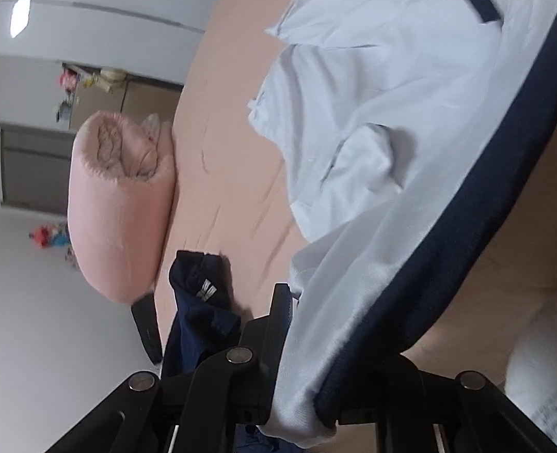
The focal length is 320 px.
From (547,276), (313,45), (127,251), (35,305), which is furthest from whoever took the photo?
(35,305)

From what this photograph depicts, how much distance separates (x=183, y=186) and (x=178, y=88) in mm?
1295

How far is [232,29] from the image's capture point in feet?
2.33

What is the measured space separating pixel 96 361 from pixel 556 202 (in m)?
2.26

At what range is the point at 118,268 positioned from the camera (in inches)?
37.90

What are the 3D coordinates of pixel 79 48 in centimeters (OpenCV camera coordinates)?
(-121.7, -103.5, 141.9)

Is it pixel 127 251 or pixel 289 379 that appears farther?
pixel 127 251

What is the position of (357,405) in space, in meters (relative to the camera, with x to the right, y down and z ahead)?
(0.018, 0.044, 0.068)

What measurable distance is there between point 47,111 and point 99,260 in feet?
5.38

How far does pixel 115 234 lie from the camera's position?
898 millimetres

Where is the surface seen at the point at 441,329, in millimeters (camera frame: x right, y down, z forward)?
(95, 62, 165)

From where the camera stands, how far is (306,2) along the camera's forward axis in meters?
0.34

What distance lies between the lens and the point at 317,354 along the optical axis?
0.07 meters

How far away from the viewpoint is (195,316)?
39.6 cm

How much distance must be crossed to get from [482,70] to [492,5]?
47 mm

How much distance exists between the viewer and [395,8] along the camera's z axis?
206mm

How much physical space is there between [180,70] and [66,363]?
1.99 m

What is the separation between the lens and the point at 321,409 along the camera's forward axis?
2.65 inches

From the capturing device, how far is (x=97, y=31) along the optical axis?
1.40 m

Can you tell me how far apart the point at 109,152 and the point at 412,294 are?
3.904ft

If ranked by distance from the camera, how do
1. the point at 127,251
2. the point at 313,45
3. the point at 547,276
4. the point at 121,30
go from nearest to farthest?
1. the point at 547,276
2. the point at 313,45
3. the point at 127,251
4. the point at 121,30

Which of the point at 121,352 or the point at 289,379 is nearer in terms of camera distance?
the point at 289,379
